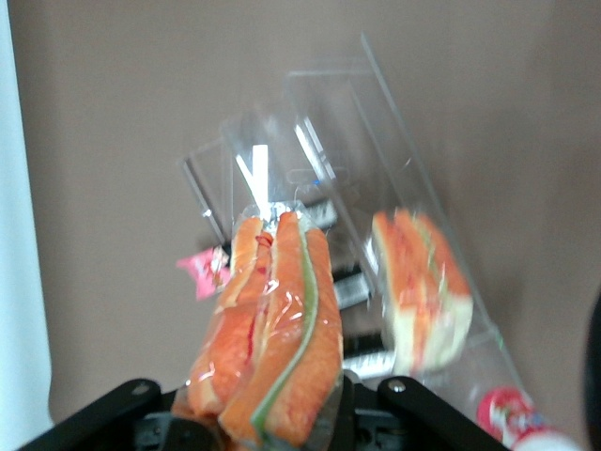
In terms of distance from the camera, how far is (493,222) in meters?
0.462

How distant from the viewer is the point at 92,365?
53.3 cm

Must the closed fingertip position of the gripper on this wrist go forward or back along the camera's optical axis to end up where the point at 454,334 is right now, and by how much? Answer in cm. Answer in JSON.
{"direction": "forward", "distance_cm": 8.8}

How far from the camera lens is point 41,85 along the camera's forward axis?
48.2 cm

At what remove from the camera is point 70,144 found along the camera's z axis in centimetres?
49.0

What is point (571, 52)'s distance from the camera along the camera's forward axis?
16.81 inches

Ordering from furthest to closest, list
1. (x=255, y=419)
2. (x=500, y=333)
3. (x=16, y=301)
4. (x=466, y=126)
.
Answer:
1. (x=16, y=301)
2. (x=500, y=333)
3. (x=466, y=126)
4. (x=255, y=419)

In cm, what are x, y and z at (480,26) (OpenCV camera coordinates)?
(21.1, -24.0, 43.0)

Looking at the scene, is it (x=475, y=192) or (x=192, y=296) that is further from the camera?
(x=192, y=296)

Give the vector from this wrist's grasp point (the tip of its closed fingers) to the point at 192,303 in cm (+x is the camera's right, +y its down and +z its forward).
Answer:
(-14.7, 5.5, 35.2)

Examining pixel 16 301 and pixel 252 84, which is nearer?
pixel 252 84

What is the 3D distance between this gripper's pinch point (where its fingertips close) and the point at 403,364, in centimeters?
16.9

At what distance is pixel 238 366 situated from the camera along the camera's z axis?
3.93 inches

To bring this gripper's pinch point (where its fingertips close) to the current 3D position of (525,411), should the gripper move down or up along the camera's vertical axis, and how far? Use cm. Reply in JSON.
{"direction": "down", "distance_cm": 10.5}

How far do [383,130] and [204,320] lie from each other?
1.164 feet

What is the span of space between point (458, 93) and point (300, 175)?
220mm

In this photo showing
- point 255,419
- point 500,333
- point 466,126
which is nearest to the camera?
point 255,419

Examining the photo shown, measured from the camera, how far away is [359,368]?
35.4 cm

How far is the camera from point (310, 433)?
0.084 m

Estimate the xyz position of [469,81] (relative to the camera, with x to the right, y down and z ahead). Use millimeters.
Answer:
(202, -178, 440)

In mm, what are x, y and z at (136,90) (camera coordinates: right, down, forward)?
(-221, -178, 473)

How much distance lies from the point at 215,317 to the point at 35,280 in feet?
1.788

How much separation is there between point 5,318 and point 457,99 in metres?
0.686

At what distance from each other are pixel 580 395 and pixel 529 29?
0.479 meters

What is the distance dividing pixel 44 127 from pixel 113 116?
0.101m

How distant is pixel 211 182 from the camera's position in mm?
482

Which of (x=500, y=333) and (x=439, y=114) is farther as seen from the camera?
(x=500, y=333)
